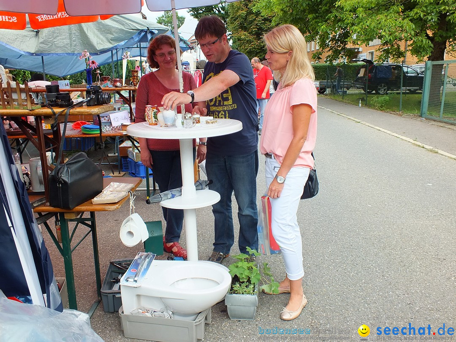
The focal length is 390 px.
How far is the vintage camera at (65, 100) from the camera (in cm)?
271.1
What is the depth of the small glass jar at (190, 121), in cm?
232.0
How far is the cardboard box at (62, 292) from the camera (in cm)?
273.0
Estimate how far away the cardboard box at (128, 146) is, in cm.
647.3
